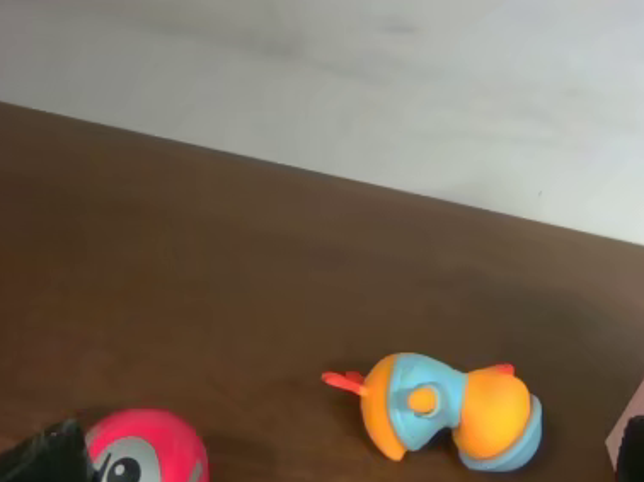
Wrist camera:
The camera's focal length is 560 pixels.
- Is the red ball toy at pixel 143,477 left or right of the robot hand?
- Left
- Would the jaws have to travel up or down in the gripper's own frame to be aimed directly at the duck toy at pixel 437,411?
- Down
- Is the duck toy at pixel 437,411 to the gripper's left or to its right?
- Right
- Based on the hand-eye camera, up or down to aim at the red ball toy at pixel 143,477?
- Down
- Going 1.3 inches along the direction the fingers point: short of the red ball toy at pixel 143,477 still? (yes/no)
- Yes
